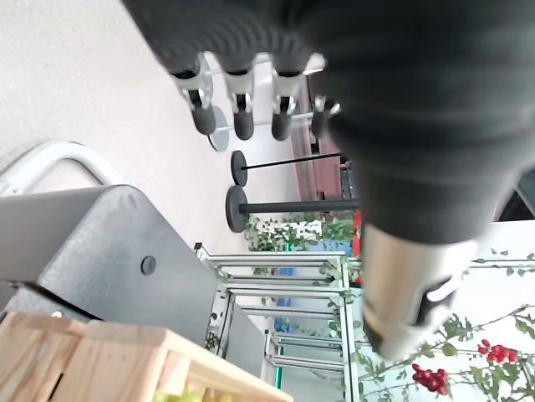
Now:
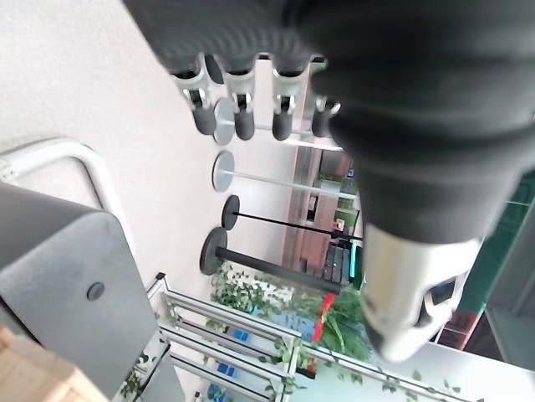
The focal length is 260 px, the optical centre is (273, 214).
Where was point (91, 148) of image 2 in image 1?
[81, 144]
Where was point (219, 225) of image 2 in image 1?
[233, 184]
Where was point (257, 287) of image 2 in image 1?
[288, 228]
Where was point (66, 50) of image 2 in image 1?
[6, 46]
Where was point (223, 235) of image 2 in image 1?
[240, 192]
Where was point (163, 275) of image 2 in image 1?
[200, 244]
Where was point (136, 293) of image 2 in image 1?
[187, 257]
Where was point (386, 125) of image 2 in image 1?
on the gripper
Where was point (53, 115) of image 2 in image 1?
[26, 121]
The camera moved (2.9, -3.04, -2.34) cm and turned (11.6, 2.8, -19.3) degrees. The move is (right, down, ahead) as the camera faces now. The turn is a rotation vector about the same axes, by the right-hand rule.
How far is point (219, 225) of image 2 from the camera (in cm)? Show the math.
Match in image 1: (233, 184)
Lens distortion: small
With the camera's turn undone = (233, 184) rotated by (-11.6, -2.8, 19.3) degrees = (224, 222)
Shift in x = 224 - 219 = 5 px, too small to triangulate
Estimated depth ~ 179.4 cm
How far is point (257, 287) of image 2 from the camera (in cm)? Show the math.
Match in image 1: (288, 228)
Lens distortion: small
With the camera's turn undone = (288, 228) rotated by (-11.6, -2.8, 19.3) degrees = (261, 283)
Shift in x = 261 - 257 = 4 px, too small to triangulate
Estimated depth ~ 178.8 cm
